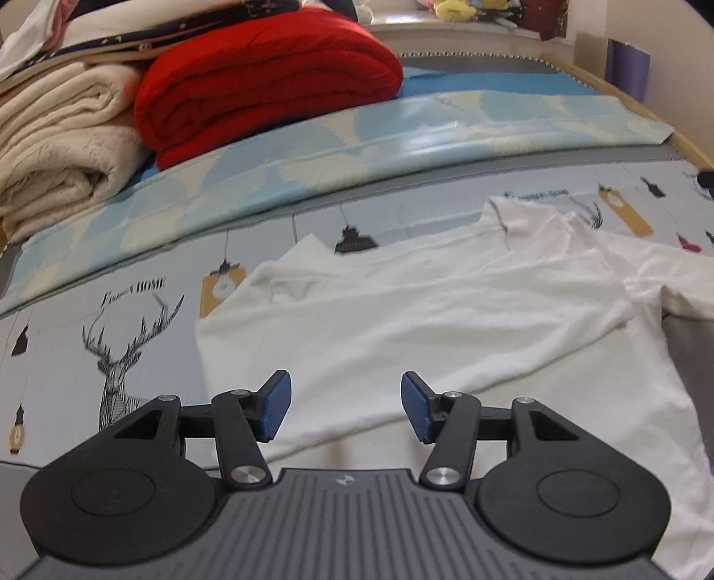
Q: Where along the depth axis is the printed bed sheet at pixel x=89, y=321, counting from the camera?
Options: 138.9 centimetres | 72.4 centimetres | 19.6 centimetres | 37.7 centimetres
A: 37.7 centimetres
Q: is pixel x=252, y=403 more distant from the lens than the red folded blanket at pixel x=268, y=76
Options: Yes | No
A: No
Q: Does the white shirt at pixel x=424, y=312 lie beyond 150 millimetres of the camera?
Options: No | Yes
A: Yes
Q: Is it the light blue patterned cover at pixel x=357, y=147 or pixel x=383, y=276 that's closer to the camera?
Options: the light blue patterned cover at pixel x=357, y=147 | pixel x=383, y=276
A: pixel x=383, y=276
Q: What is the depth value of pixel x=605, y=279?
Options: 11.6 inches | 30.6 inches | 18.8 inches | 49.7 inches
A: 11.6 inches
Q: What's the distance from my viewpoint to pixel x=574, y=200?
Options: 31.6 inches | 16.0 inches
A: 16.0 inches
